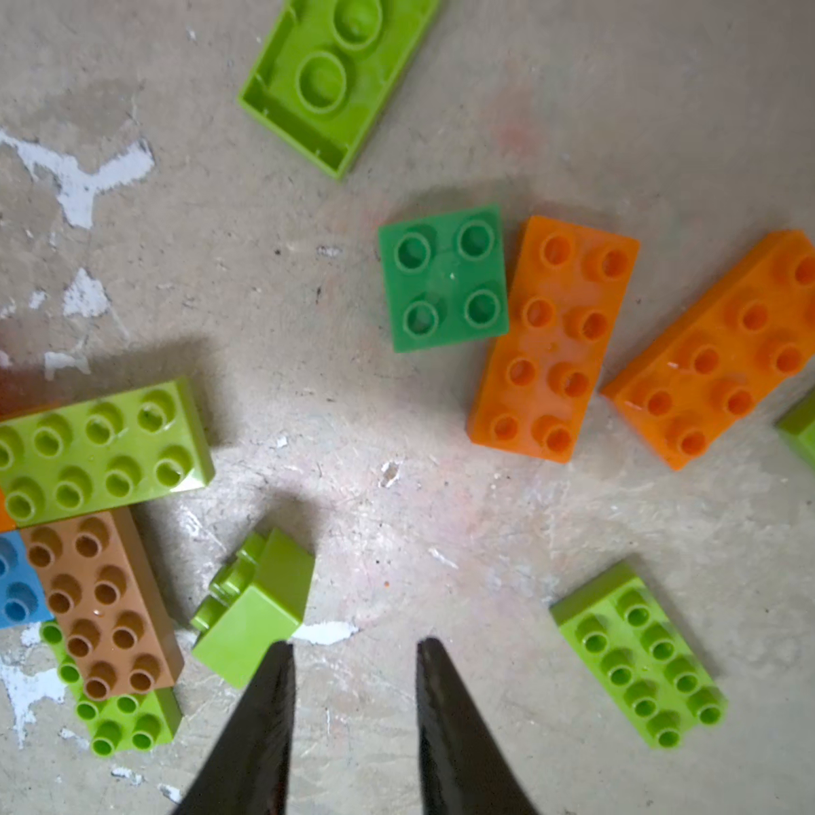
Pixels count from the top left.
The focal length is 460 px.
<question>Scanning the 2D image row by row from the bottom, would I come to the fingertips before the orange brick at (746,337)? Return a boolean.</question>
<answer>True.</answer>
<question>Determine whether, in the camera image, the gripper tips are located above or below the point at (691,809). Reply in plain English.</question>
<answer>The gripper tips appear above the point at (691,809) in the camera image.</answer>
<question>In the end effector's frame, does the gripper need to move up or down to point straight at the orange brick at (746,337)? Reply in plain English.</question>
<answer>To aim directly at the orange brick at (746,337), the end effector must shift, in its own frame, up.</answer>
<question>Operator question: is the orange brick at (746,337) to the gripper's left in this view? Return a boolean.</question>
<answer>false</answer>
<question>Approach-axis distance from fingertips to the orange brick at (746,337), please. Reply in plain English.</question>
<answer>The forward distance from the fingertips along the approach axis to the orange brick at (746,337) is 64mm.</answer>
